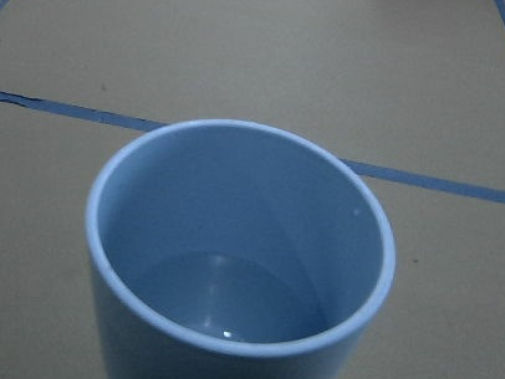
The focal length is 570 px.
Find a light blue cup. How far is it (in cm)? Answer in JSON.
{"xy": [241, 249], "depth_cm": 19.9}
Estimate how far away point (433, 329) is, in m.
0.25
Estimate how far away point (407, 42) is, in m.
0.45
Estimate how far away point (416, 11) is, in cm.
49.5
